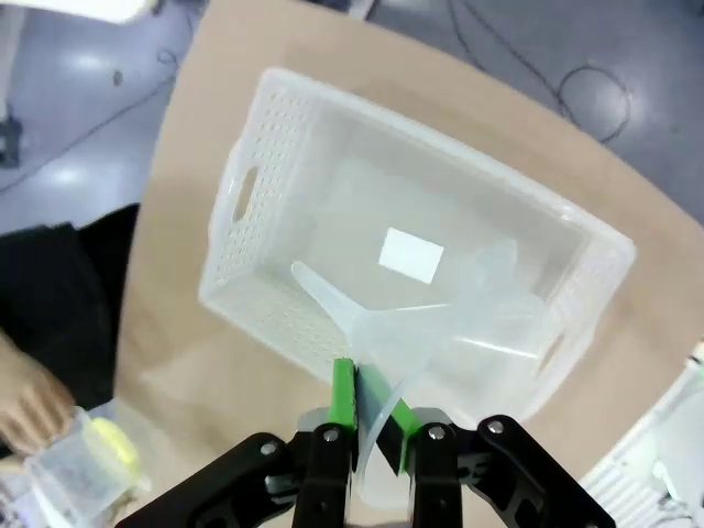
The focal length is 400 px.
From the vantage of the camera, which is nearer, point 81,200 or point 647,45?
point 647,45

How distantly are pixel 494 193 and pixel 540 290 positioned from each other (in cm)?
9.3

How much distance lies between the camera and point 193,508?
0.072 metres

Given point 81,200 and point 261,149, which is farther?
point 81,200

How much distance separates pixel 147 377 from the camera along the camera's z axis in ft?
1.776

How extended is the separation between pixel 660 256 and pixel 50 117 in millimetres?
2640

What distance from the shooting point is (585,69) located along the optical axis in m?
0.830

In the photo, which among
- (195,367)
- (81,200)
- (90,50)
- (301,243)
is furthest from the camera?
(81,200)

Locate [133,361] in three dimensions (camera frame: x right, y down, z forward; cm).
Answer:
(-34.1, 14.0, 54.2)

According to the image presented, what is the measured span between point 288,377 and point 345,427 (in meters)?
0.355

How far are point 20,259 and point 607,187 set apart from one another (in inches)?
29.03

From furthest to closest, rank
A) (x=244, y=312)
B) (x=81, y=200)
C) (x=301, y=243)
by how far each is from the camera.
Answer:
(x=81, y=200)
(x=301, y=243)
(x=244, y=312)

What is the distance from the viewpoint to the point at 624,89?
31.85 inches

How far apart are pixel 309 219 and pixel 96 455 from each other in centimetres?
34.6

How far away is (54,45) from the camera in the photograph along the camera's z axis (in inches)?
61.78

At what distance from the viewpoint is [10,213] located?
2.134m

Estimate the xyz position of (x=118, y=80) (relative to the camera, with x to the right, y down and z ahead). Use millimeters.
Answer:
(-1088, -874, 1468)

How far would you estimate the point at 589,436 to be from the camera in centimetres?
33.5

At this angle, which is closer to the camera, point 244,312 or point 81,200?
point 244,312

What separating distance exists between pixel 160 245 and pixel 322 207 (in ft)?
0.759

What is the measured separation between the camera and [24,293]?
1.474ft

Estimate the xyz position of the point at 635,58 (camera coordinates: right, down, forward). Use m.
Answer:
(0.755, -0.570, 0.775)

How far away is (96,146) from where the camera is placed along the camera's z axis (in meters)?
1.620
